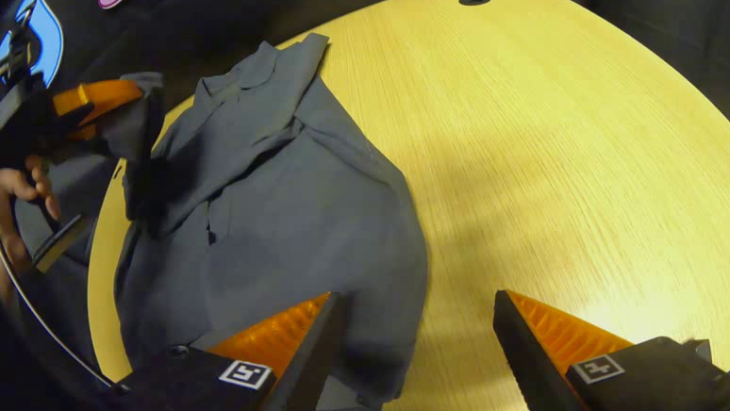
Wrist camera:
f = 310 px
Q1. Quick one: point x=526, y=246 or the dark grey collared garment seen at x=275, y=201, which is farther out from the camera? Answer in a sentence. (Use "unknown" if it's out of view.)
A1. The dark grey collared garment seen at x=275, y=201 is deeper.

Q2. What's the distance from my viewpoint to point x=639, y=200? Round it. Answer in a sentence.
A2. I'd say 15cm.

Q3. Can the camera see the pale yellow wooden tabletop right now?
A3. yes

